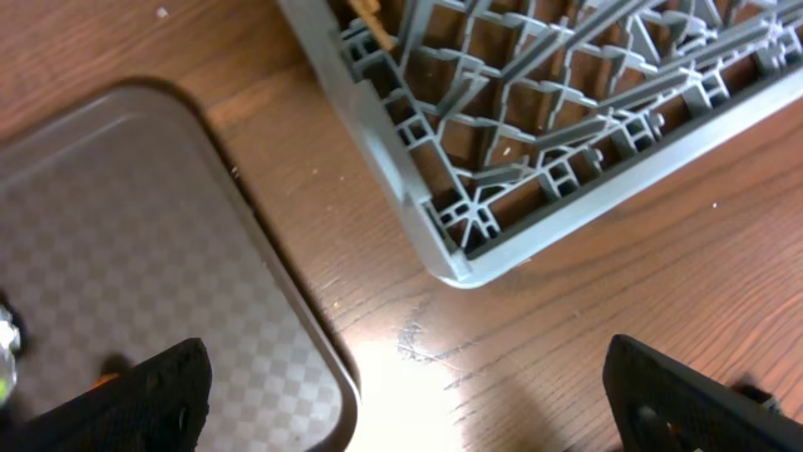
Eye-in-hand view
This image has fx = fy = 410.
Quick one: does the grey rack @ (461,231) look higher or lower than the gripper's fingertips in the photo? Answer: Higher
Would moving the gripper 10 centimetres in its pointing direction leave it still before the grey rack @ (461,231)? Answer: Yes
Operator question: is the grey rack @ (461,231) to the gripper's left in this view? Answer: No
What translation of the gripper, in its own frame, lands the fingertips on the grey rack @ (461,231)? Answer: Right by 4.4 centimetres, down by 5.6 centimetres, forward by 19.5 centimetres
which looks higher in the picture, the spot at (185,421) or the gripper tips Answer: The gripper tips
